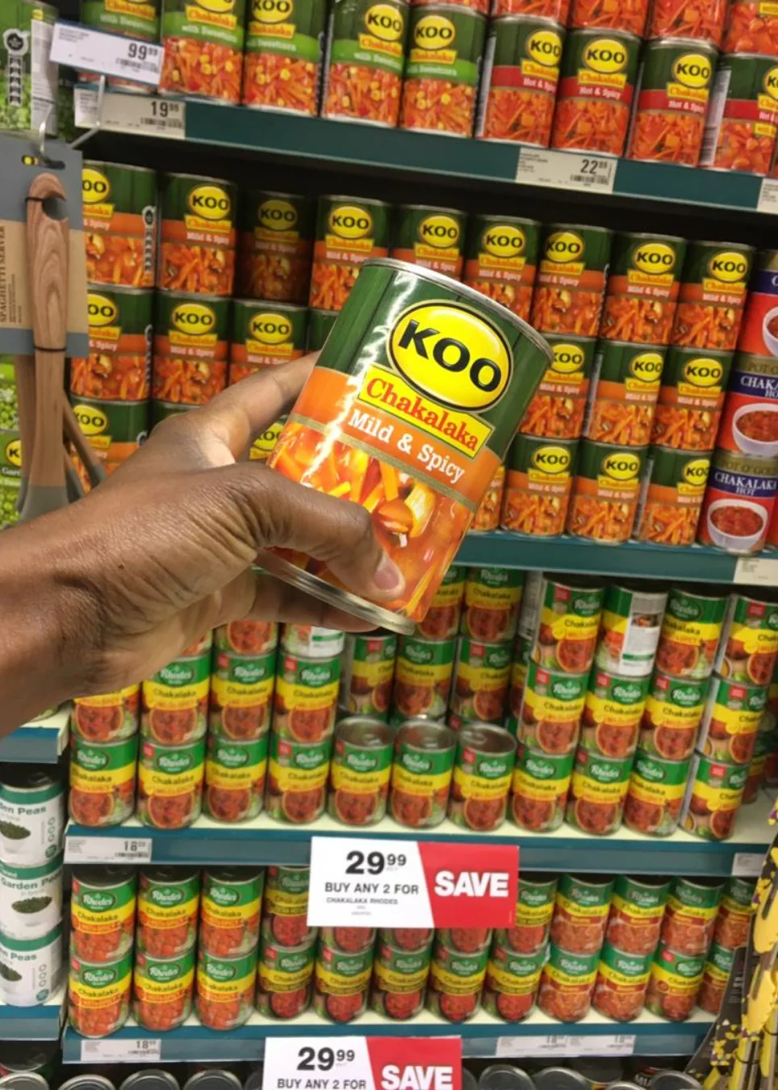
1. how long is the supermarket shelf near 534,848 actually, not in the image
0.86m
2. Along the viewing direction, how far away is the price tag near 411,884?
1.68m
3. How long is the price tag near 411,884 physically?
0.25m
